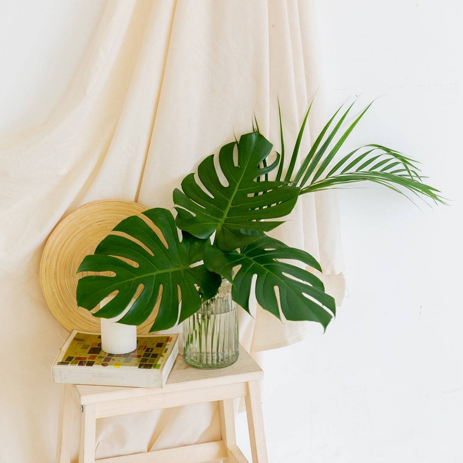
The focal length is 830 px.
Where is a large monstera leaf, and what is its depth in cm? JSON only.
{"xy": [148, 272], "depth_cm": 154.3}
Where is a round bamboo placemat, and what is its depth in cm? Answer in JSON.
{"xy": [72, 255], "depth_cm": 175.2}
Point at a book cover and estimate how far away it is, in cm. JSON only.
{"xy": [115, 366], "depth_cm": 158.3}
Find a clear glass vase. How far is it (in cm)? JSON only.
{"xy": [213, 332], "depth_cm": 163.4}
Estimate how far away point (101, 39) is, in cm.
171.1
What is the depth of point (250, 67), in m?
1.775
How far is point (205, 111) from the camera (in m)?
1.785
